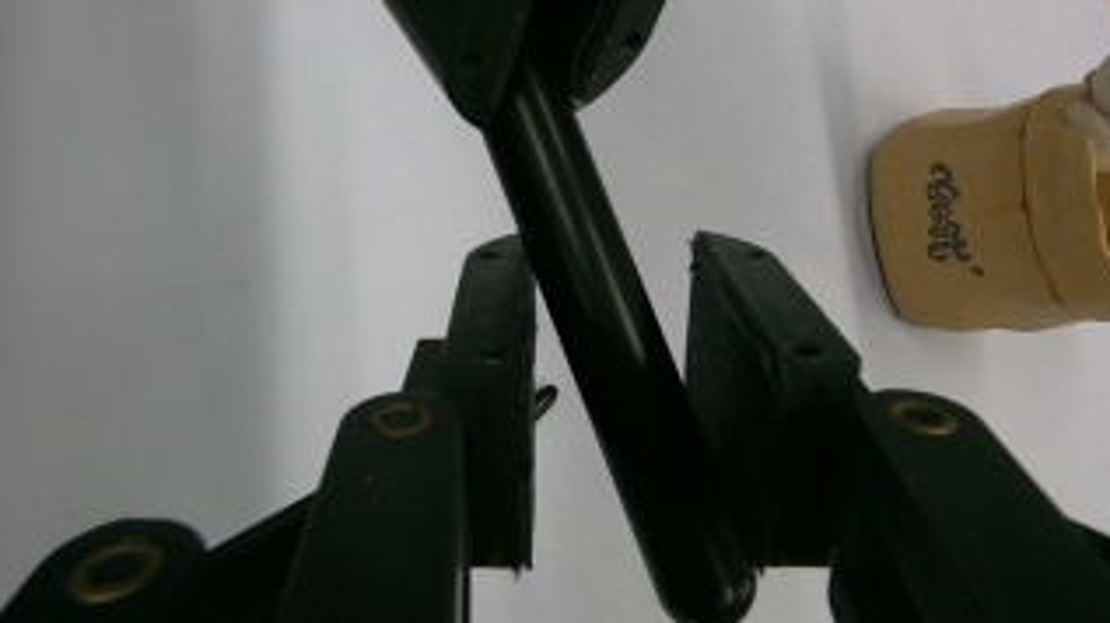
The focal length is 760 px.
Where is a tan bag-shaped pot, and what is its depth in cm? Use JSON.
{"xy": [1027, 243], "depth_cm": 22.6}
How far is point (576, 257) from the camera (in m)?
0.09
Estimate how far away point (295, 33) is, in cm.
19.5
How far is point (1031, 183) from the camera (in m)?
0.23
